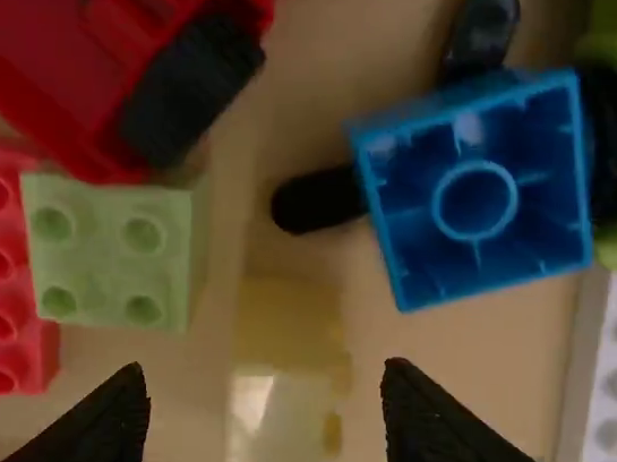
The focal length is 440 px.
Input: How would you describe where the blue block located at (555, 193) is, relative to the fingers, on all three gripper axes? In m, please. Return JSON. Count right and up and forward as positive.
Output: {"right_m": 0.047, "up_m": 0.046, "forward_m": -0.003}
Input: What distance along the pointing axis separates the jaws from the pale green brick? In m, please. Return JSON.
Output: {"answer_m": 0.006}
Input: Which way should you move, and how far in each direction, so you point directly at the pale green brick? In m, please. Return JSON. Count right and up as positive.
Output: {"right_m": -0.031, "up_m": 0.030}
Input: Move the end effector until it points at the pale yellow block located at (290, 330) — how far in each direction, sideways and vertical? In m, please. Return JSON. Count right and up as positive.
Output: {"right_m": 0.005, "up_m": 0.013}
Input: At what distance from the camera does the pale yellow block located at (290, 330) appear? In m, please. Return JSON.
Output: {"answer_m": 0.091}
